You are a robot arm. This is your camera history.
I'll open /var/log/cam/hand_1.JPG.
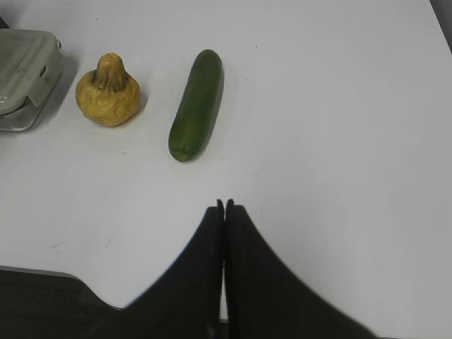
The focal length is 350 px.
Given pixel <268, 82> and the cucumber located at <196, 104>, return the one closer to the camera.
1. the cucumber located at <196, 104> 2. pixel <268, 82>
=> 1
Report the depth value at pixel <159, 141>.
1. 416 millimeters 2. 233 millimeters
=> 1
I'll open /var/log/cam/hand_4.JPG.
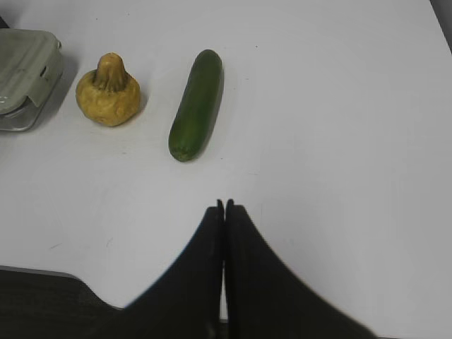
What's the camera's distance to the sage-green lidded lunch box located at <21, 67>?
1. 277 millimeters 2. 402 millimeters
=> 2
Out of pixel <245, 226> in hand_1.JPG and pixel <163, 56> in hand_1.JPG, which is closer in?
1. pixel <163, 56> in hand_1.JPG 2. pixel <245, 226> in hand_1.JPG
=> 2
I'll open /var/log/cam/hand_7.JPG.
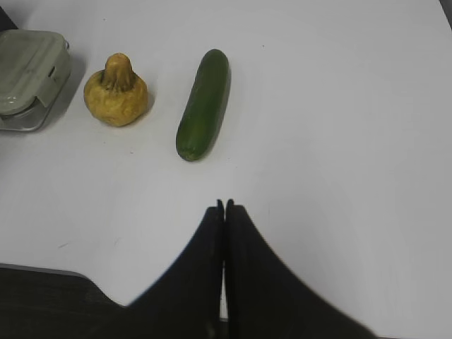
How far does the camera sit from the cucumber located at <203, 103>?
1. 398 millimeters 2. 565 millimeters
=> 1
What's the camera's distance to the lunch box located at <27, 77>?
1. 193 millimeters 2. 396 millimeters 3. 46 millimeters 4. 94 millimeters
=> 2
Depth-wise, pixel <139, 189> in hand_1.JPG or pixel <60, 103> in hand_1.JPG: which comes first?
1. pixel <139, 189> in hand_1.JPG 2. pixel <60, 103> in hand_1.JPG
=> 1
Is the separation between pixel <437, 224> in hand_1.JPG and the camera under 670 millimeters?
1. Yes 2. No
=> 1
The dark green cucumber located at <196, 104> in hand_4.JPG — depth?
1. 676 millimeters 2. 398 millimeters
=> 2
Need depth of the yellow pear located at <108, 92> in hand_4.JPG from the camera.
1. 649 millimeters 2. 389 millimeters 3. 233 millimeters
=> 2
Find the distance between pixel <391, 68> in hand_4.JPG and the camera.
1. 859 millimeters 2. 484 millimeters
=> 2
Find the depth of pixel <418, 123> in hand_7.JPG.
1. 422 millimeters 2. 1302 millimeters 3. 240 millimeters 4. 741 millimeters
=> 1
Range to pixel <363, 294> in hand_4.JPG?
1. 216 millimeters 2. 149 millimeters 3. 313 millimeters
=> 3
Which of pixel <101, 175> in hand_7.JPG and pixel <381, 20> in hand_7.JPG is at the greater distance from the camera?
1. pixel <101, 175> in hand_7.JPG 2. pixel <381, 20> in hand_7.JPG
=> 2
